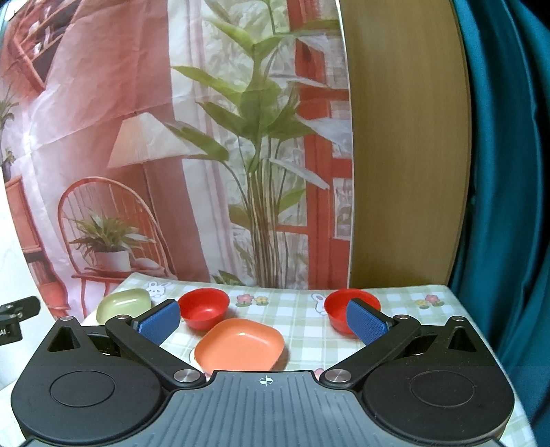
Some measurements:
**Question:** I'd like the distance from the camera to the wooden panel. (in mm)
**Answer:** 504

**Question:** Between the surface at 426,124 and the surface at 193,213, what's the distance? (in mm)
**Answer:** 614

